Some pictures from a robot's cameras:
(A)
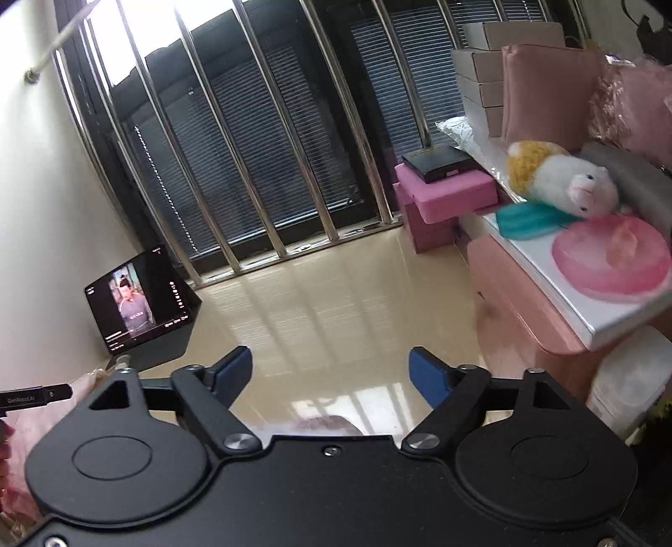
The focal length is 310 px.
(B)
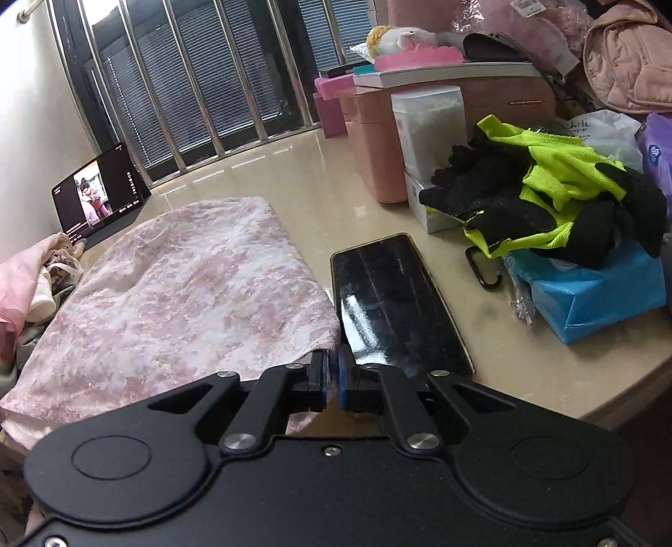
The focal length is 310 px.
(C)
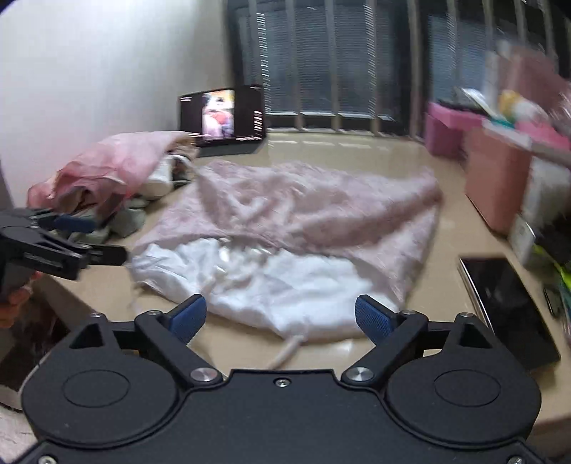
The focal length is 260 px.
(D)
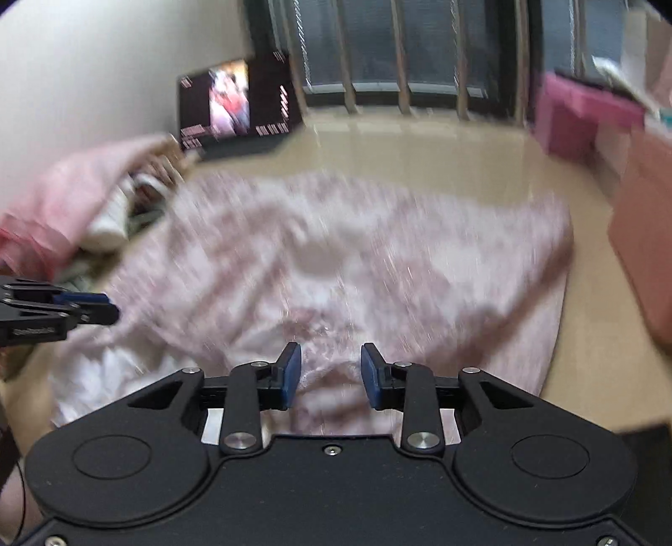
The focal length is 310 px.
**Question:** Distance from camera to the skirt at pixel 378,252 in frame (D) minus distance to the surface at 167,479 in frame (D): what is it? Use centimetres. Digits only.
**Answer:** 21.9

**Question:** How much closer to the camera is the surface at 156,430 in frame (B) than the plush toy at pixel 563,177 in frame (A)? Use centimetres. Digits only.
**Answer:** 14.7

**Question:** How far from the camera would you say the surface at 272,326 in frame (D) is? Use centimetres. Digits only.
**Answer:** 20.7

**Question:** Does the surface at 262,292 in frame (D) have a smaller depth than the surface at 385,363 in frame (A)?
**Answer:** yes

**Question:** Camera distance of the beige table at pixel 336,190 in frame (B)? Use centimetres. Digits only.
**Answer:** 39.8

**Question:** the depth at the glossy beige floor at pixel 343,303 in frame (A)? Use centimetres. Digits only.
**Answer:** 51.5

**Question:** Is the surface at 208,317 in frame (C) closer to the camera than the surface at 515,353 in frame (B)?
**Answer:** no

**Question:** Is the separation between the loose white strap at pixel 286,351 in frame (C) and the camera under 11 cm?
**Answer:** no

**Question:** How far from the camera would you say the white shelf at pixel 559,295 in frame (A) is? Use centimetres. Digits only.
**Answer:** 16.0

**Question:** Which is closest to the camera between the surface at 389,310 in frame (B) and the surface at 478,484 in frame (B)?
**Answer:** surface at 478,484 in frame (B)

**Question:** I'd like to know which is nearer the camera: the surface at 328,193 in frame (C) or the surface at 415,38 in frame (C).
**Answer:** surface at 328,193 in frame (C)

